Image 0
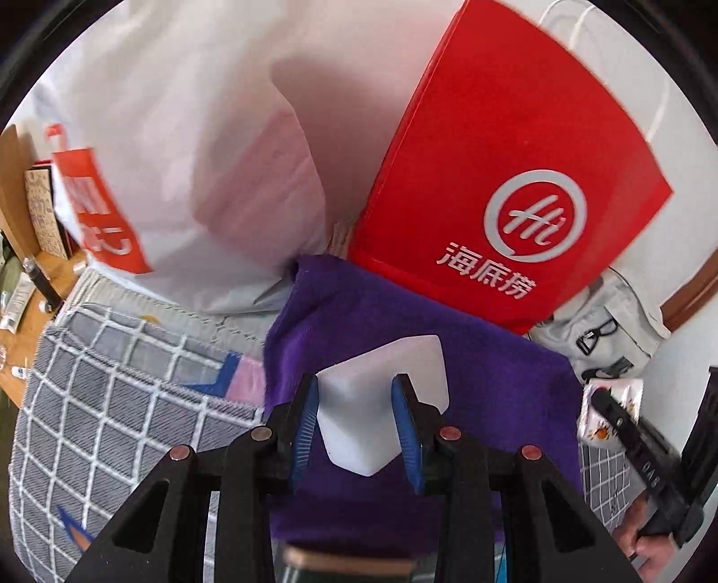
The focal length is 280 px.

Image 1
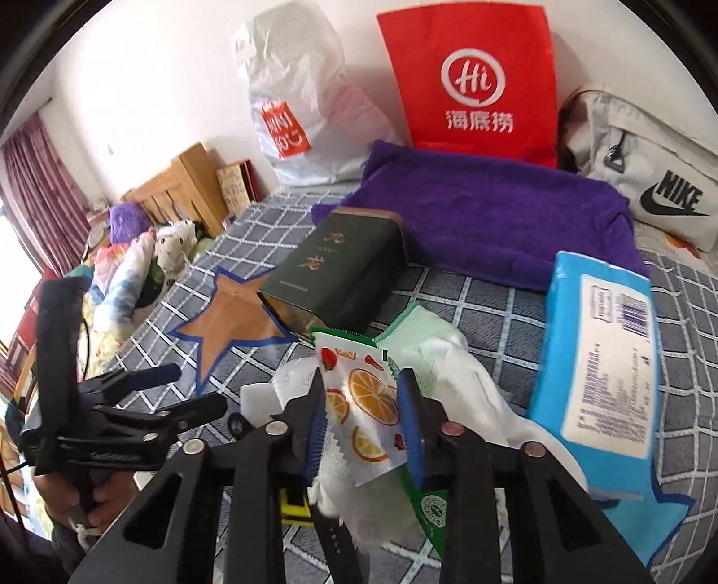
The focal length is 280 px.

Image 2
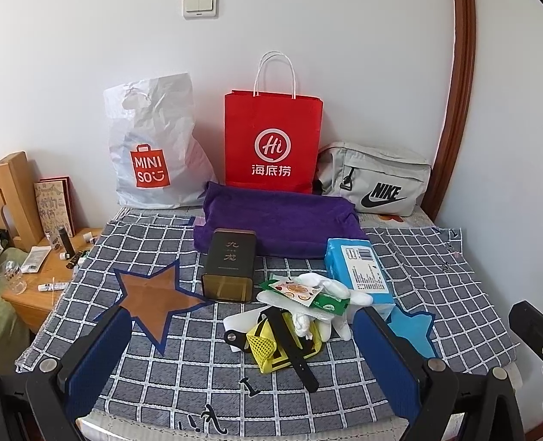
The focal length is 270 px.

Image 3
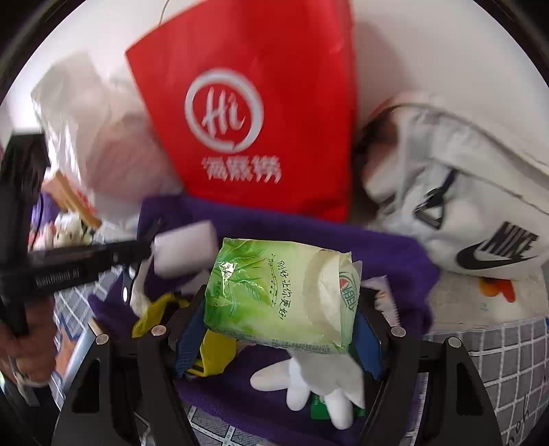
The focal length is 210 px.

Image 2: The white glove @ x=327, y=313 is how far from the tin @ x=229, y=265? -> 6.5 inches
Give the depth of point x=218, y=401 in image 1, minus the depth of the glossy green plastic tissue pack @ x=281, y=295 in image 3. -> 2.4 inches
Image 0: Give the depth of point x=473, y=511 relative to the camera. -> 1.8 inches
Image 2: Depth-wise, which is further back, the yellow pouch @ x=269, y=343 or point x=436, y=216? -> point x=436, y=216
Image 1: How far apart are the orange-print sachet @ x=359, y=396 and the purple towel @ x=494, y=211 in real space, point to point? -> 11.2 inches
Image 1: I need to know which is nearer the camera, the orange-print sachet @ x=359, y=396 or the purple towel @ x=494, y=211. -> the orange-print sachet
